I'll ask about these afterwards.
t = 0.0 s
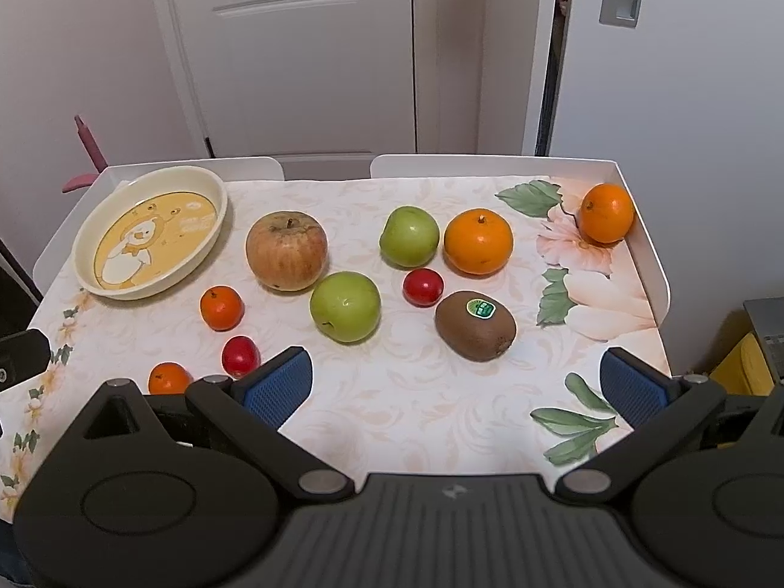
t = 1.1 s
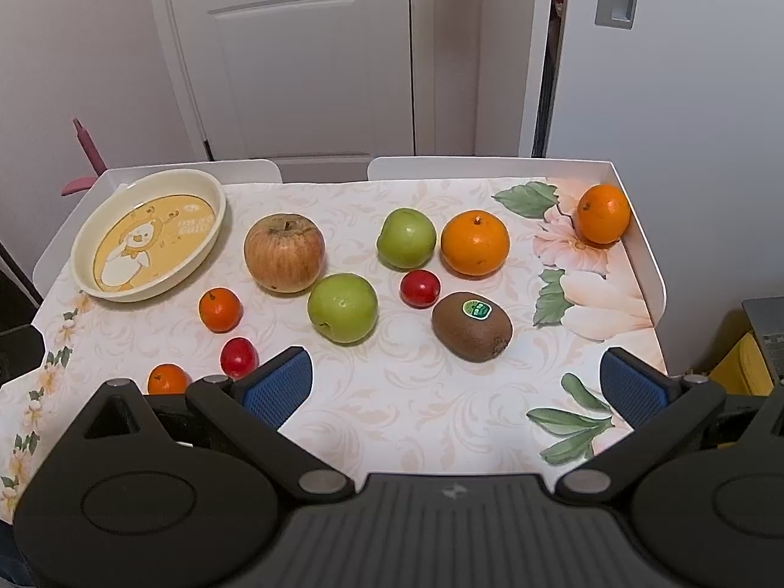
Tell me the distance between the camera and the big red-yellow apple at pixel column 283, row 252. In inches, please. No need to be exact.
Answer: 14in
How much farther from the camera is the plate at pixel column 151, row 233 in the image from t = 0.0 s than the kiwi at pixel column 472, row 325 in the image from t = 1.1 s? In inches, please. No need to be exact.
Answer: 4in
